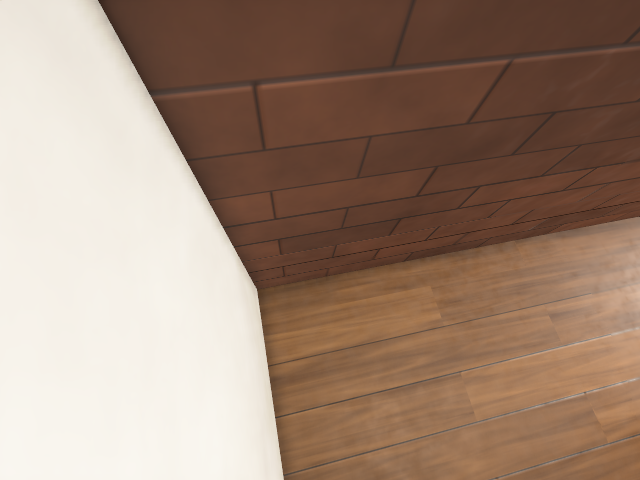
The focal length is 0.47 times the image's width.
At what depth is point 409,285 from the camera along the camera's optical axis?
106.6 cm

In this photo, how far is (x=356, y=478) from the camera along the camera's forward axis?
0.85 m

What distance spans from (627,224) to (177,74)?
162.6cm

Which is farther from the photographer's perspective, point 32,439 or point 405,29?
point 405,29

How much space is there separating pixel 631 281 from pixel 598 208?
0.37 meters

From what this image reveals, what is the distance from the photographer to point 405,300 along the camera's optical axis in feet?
3.43

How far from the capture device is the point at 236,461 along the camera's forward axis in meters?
0.37

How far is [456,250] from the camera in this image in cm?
110.9

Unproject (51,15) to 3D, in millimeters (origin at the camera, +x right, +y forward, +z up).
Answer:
(-135, 156, 113)

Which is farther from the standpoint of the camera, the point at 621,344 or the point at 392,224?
the point at 621,344

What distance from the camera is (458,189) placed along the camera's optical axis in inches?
24.68

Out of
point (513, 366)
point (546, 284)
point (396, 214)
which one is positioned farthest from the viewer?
point (546, 284)

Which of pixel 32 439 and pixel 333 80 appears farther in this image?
pixel 333 80

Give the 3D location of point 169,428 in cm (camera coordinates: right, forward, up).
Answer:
(-10.0, 20.8, -12.6)

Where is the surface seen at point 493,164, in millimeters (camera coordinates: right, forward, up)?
(311, 559, 135)

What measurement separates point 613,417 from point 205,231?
130.1 centimetres

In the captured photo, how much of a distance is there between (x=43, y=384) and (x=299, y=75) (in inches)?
11.60

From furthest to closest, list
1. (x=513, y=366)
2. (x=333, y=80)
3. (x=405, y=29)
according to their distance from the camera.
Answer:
(x=513, y=366) > (x=333, y=80) > (x=405, y=29)

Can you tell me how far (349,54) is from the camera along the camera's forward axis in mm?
292

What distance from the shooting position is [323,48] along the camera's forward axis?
0.921 feet

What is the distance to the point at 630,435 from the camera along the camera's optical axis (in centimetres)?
93.5

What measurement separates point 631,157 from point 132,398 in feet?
3.10

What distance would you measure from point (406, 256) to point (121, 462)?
0.97m
